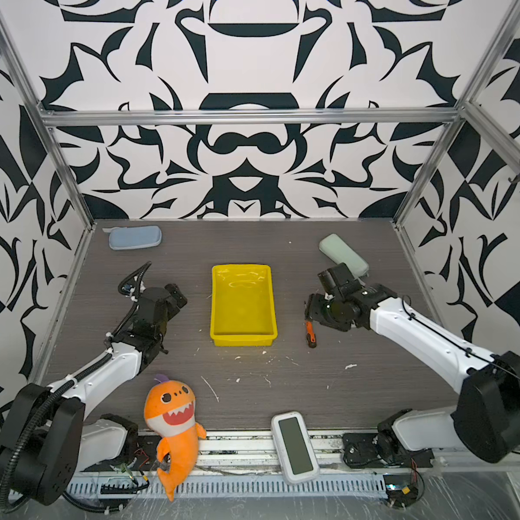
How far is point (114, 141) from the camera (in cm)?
102.9
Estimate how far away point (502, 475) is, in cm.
73.4
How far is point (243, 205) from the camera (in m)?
1.231
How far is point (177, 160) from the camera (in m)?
1.099
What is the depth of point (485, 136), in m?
0.832
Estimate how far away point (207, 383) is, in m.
0.857
